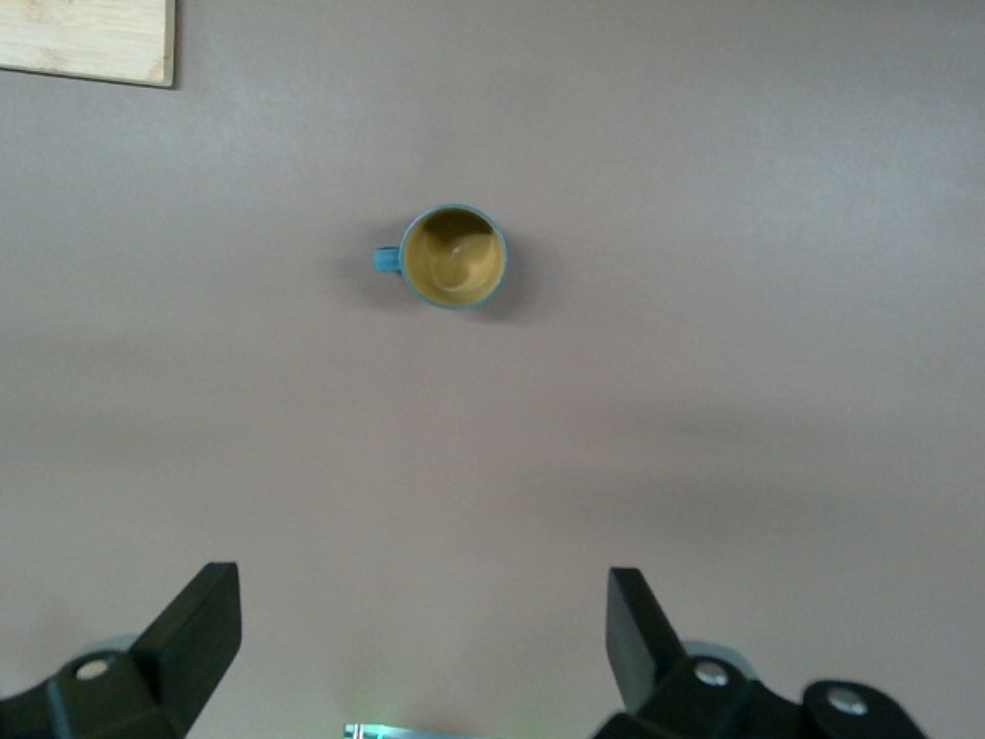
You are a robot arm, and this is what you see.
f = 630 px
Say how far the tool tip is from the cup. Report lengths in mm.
437 mm
